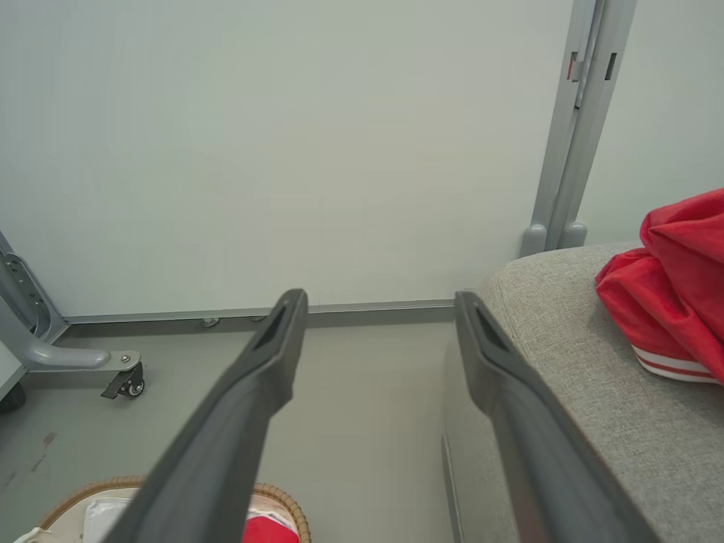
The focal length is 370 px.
point <546, 347> or point <571, 399> in front	point <571, 399>
estimated depth of point <273, 204> (millimetres)	626
estimated depth of point <218, 171> (millimetres)	595
sensor-to-point <706, 96> distance (millimetres)	516
point <496, 375> depth estimate (millimetres)	79
camera depth of point <345, 27> (millimetres)	485
